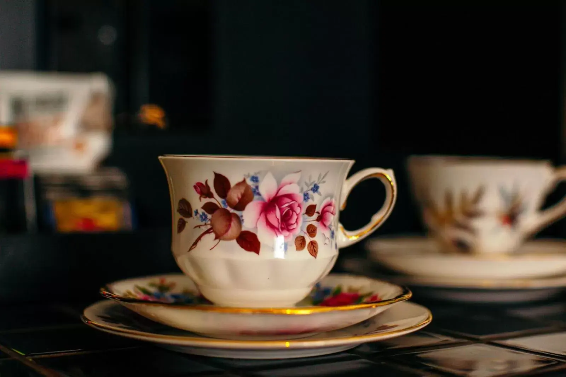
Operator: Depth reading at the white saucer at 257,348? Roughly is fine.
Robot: Approx. 429 mm
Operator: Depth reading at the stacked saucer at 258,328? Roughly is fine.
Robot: Approx. 440 mm
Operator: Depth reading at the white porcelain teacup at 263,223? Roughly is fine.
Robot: Approx. 479 mm
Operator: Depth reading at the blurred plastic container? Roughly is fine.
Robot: Approx. 1072 mm
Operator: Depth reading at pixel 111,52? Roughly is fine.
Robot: Approx. 1376 mm
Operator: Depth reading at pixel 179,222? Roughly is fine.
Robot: Approx. 499 mm
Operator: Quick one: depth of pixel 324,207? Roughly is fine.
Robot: Approx. 498 mm
